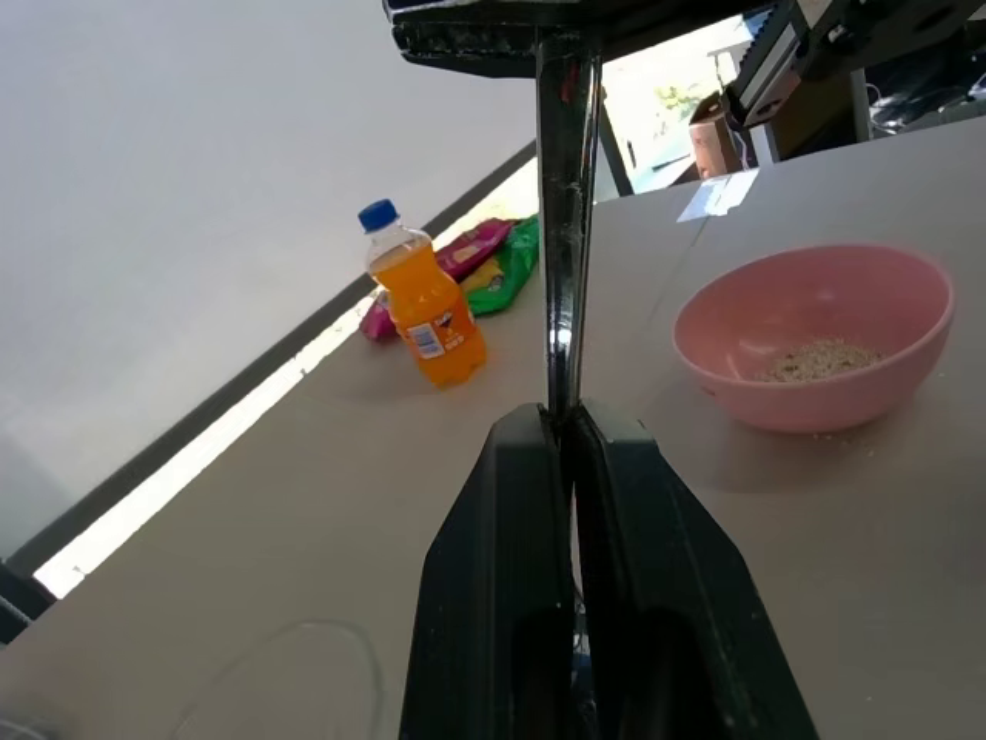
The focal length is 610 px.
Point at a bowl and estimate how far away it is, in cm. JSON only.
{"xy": [886, 302], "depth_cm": 32.2}
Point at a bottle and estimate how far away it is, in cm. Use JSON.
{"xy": [421, 299], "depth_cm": 49.5}
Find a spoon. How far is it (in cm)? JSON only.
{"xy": [564, 230], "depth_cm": 9.1}
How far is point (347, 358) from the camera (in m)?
0.689
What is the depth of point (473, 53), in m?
0.113
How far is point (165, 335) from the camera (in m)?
0.775
